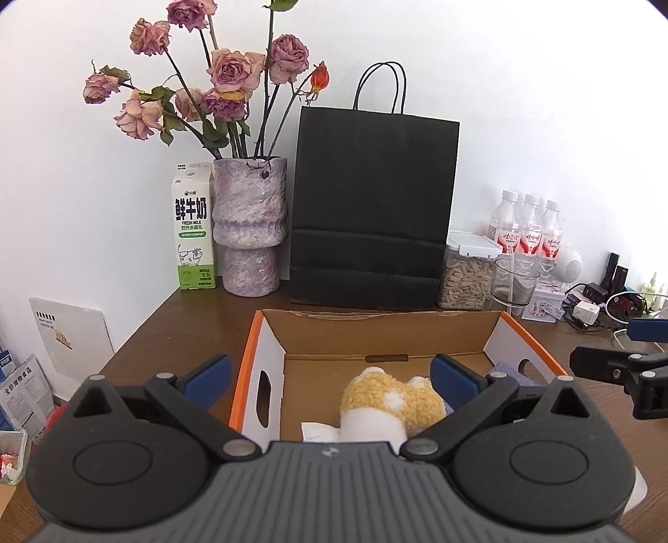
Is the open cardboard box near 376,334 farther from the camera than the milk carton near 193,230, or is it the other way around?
milk carton
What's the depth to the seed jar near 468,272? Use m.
0.511
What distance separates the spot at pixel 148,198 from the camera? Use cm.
58.8
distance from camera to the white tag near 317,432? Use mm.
239
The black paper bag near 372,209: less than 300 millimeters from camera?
nope
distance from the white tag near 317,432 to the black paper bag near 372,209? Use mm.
347
